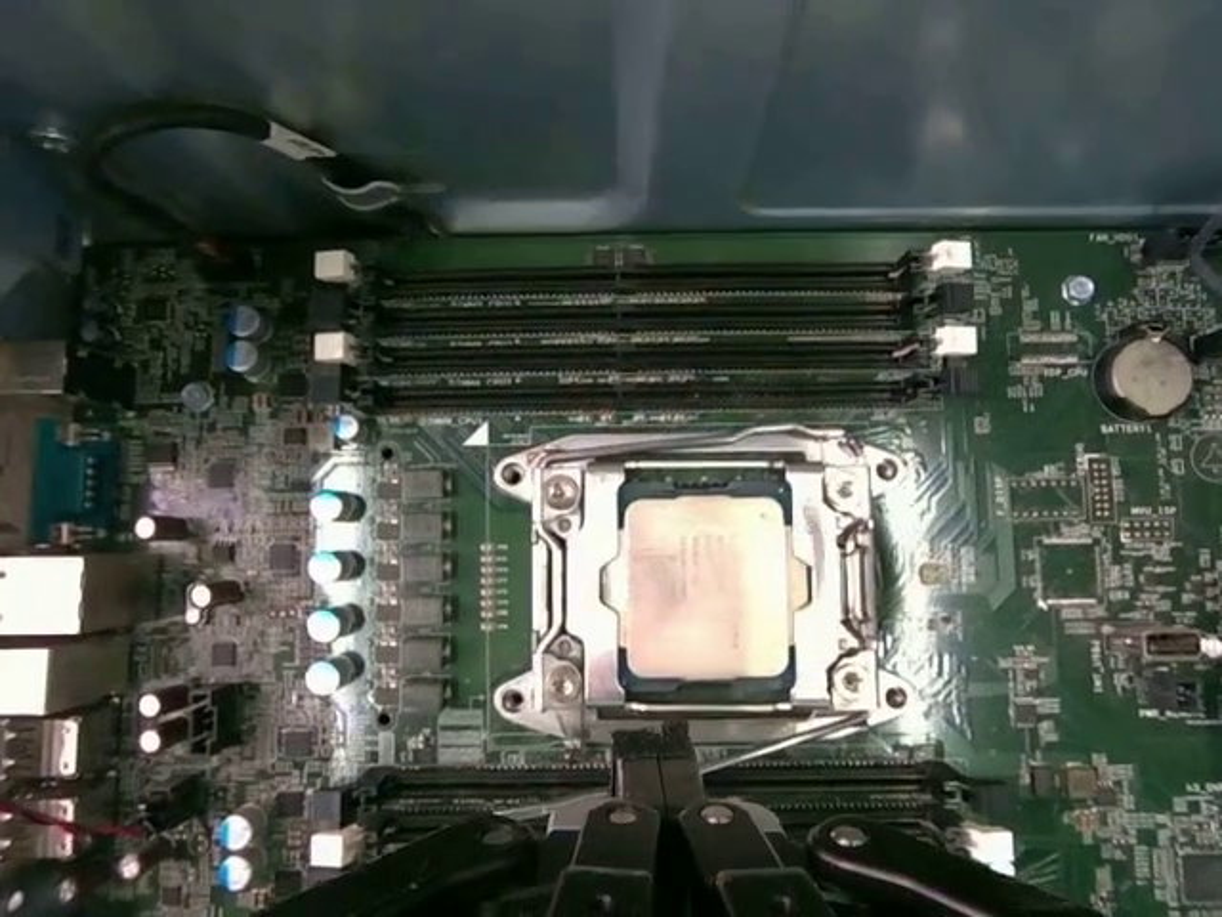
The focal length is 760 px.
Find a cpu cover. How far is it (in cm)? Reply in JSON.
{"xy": [575, 583], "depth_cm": 18.3}
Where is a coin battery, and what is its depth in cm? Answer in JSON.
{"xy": [1144, 373], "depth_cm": 18.7}
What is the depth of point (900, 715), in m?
0.185
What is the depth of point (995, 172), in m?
0.171
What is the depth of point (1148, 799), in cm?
18.3
